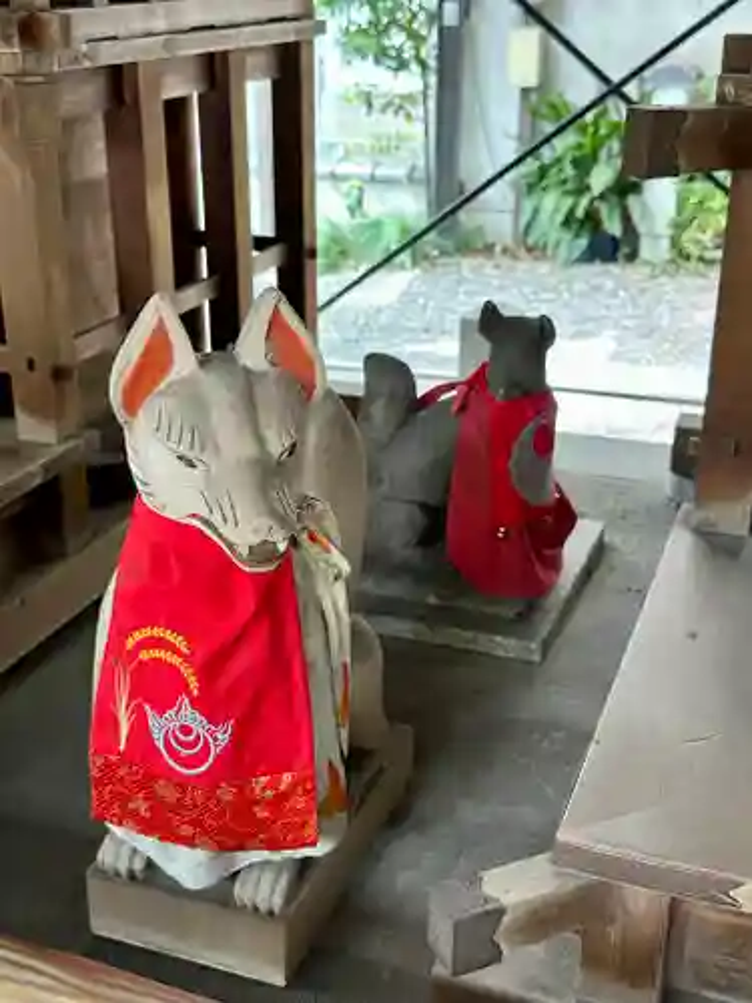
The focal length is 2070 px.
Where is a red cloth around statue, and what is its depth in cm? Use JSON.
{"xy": [203, 697], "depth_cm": 151.2}
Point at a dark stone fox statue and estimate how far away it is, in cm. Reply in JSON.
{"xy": [434, 442], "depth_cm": 205.2}
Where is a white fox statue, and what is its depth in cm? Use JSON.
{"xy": [229, 614], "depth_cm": 150.5}
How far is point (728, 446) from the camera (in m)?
1.748
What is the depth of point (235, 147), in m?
2.285
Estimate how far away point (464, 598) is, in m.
2.057
